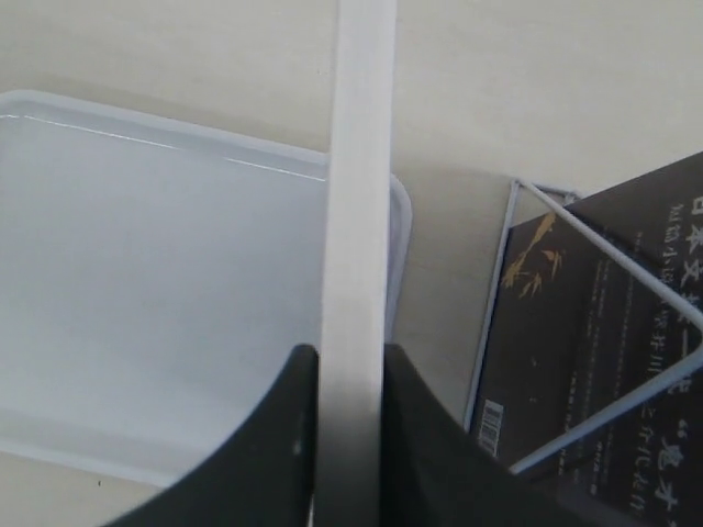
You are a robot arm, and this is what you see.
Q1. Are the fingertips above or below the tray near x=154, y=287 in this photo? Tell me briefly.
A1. The fingertips appear below the tray near x=154, y=287 in the photo.

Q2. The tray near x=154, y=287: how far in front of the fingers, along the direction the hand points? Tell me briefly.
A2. Approx. 0.181 m.

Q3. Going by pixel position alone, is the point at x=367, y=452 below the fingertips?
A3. Yes.

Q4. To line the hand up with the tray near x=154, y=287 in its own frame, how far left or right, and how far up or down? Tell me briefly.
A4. Shift 0.109 m left and 0.061 m down.

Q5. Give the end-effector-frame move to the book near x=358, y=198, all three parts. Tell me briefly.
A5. It's 0.002 m right, 0.046 m up and 0.009 m back.

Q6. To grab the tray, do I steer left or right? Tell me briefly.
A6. left

